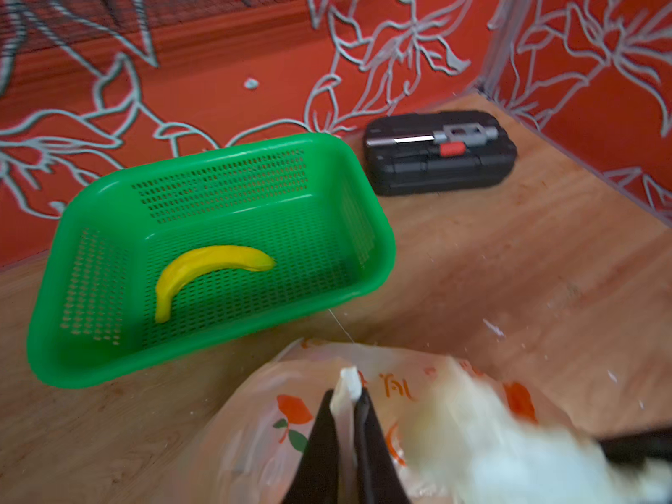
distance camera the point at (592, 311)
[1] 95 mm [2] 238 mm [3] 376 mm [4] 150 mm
[3] 376 mm
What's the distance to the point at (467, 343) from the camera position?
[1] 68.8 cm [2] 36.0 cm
[2] 36.0 cm
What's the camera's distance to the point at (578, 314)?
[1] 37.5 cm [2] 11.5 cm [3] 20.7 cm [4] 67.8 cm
[1] 37.5 cm
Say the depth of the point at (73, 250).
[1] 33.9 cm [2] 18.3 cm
[1] 33.9 cm
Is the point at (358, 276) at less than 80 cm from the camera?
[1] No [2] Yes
[2] Yes
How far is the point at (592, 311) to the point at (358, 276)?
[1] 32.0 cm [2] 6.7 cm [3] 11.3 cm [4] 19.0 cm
[1] 32.0 cm
